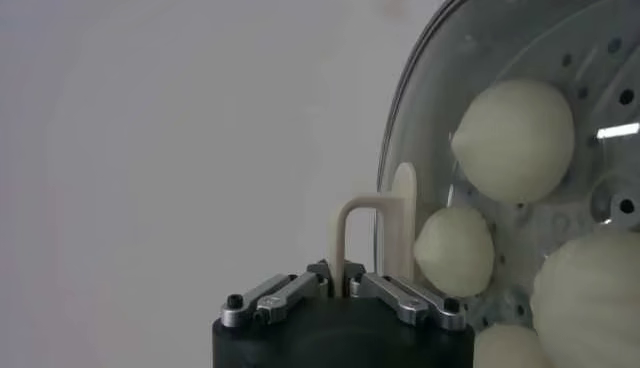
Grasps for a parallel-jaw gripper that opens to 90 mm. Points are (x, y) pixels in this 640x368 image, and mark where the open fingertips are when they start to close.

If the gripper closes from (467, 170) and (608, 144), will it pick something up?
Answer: Yes

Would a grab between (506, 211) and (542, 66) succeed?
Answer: Yes

